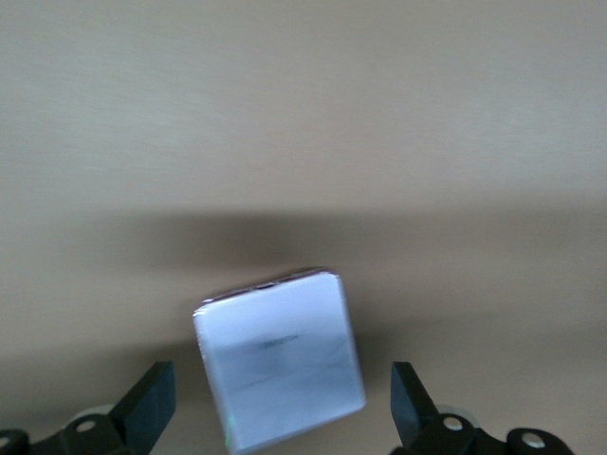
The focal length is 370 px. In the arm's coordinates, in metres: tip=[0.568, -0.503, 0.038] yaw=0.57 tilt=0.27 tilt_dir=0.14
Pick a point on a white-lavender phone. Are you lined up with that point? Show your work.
White-lavender phone: pixel (282, 358)
Where the gripper would land: (283, 370)
Gap right in the image ≈ 0.000 m
Gap up in the image ≈ 0.006 m
Image right, in the arm's axes = (cos(yaw), sin(yaw)) = (cos(0.57), sin(0.57)) = (0.842, 0.540)
Image up, in the arm's axes = (-sin(yaw), cos(yaw)) = (-0.540, 0.842)
Move = gap right × image right + gap up × image up = 0.000 × (0.842, 0.540) + 0.006 × (-0.540, 0.842) = (-0.003, 0.005) m
Goal = tip + move = (0.568, -0.503) + (-0.003, 0.005) = (0.565, -0.498) m
Distance to move = √((-0.003)² + 0.005²) = 0.006 m
Lined up (within 0.02 m)? 0.006 < 0.02, so yes
